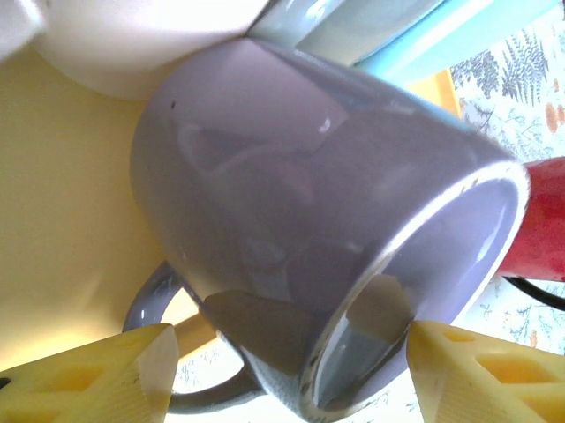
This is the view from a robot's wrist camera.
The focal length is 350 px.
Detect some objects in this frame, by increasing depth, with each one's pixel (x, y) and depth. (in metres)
- white mug: [121, 48], 0.101 m
- red object: [537, 251], 0.222 m
- yellow tray: [439, 89], 0.264 m

